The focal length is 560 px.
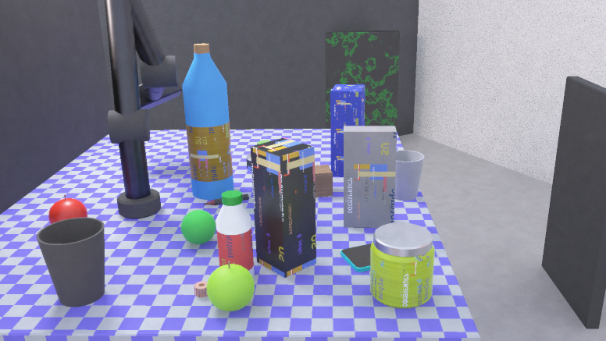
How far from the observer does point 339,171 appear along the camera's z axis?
126.5 centimetres

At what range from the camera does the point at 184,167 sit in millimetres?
1357

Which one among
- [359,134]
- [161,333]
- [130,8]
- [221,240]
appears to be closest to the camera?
[161,333]

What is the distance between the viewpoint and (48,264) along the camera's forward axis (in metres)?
0.775

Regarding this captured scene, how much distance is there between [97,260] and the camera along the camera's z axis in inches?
31.20

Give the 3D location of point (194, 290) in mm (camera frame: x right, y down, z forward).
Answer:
(-157, 175, 818)

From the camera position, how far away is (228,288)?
74.9cm

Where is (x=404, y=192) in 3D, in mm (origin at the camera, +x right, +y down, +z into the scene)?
(205, 44, 1123)

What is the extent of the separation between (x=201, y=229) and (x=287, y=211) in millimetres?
189

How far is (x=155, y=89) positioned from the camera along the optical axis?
1.171 m

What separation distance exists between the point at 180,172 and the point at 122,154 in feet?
0.897

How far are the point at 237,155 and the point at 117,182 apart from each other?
30.5 centimetres

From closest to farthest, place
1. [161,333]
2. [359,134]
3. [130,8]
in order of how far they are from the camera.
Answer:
[161,333] → [359,134] → [130,8]

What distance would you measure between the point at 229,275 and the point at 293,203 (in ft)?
0.482

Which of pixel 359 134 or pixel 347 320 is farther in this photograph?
pixel 359 134

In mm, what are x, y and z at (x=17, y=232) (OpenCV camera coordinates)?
(-523, 114, 1034)

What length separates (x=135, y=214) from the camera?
3.520ft

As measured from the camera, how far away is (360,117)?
1212 millimetres

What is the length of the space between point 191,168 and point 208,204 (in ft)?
0.289

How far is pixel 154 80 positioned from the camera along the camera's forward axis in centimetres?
110.8

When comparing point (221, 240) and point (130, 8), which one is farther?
point (130, 8)

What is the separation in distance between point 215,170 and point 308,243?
0.344 m
